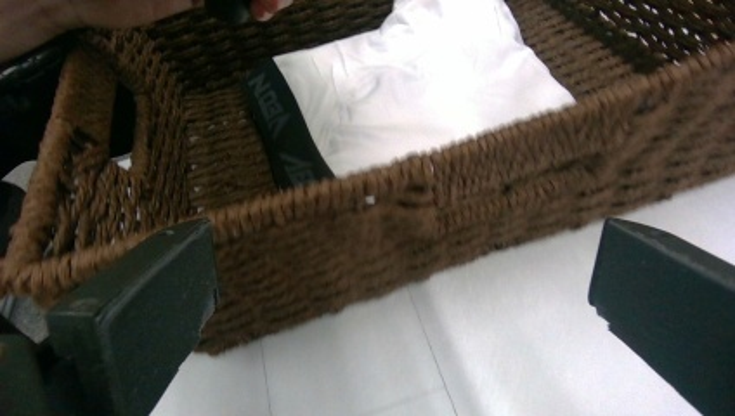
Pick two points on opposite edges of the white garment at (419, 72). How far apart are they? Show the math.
True size ≈ 18.8 cm
Endpoints: (303, 112), (520, 39)
Size in pixels = √((520 − 303)² + (112 − 39)²) = 229 px
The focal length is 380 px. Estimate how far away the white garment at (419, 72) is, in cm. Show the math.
Distance from the camera = focal length × true size / size in pixels = 380 × 18.8 / 229 = 31.2 cm
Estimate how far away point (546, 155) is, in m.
0.148
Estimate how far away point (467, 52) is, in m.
0.309
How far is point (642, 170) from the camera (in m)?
0.193
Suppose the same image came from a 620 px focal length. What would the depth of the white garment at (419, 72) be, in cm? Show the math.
Distance from the camera = focal length × true size / size in pixels = 620 × 18.8 / 229 = 50.9 cm
